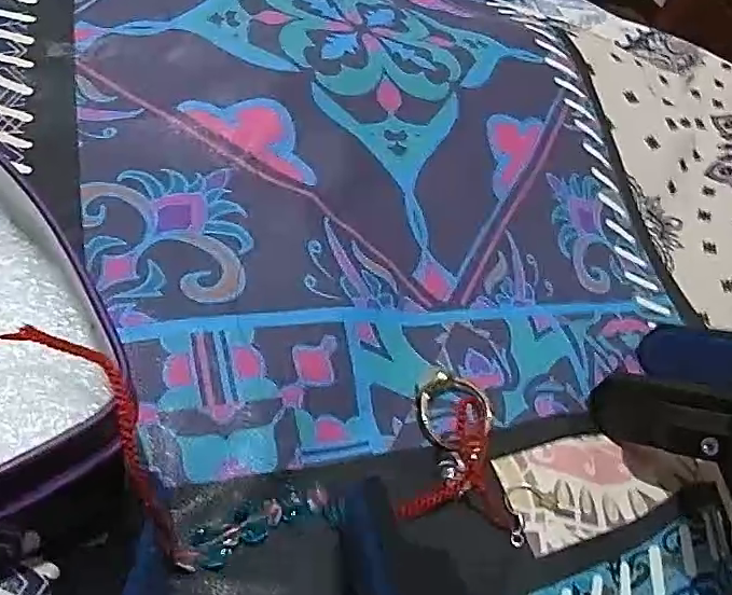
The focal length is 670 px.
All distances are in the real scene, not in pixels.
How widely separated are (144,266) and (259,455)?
5.2 centimetres

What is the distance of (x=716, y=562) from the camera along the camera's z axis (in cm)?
14.1

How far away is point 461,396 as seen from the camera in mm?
161

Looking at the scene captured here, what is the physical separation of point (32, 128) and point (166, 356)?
78 mm

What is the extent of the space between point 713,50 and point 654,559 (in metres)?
2.107

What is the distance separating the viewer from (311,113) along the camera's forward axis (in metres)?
0.187

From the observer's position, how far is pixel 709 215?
0.826ft

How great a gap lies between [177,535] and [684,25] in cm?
225.2

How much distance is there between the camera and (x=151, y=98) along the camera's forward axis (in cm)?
17.3

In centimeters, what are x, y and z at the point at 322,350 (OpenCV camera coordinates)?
(-1.0, 1.2, 15.1)

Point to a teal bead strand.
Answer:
(248, 530)

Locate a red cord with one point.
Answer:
(127, 412)

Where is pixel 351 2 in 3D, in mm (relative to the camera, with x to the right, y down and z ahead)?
(-2, -106, 222)

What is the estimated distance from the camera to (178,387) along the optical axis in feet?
0.431

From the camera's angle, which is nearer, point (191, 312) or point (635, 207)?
point (191, 312)

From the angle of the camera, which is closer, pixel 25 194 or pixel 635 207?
pixel 25 194

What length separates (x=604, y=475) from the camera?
158 mm

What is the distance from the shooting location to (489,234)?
198 mm

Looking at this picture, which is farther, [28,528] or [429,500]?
[429,500]
